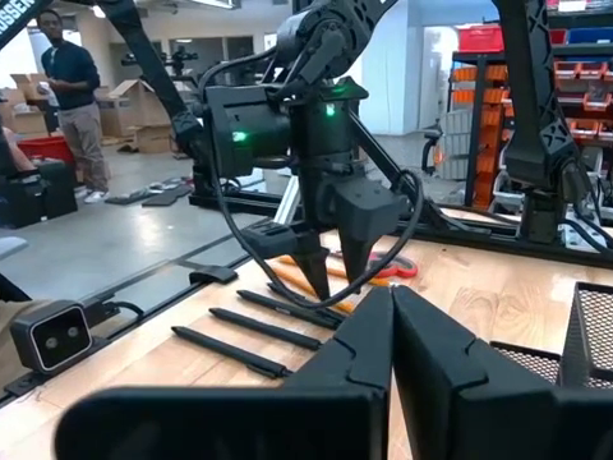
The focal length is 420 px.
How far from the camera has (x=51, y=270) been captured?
2.577 metres

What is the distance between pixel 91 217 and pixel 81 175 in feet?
1.629

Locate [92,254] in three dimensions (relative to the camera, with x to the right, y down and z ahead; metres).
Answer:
(-1.354, 0.160, 2.778)

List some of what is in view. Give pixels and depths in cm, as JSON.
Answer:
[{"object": "pens", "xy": [262, 327], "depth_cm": 41.2}]

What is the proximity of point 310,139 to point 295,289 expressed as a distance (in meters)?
0.192

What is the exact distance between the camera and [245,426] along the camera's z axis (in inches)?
1.38

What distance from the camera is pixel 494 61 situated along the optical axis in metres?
2.076

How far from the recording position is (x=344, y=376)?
60 mm

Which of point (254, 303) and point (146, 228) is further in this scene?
point (146, 228)

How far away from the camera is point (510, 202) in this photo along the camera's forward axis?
188.3cm

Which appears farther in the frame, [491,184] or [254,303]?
[491,184]

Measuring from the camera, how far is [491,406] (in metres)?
0.044

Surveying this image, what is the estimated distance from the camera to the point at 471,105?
229.3cm

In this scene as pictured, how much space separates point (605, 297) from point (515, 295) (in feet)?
0.642

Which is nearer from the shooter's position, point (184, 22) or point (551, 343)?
point (551, 343)

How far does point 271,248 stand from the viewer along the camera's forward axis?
36.6 cm

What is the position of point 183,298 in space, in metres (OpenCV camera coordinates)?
(-0.139, 0.078, 0.488)

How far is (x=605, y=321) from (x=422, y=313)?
23.7 cm
